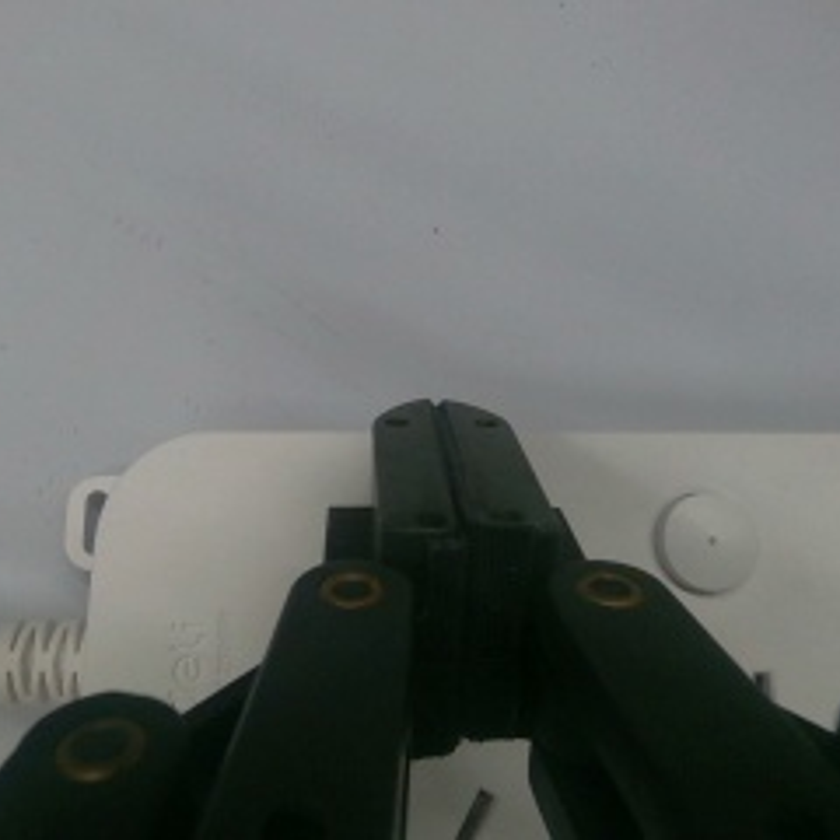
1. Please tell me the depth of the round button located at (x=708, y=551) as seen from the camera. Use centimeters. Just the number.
11
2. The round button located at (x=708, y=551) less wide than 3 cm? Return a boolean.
True
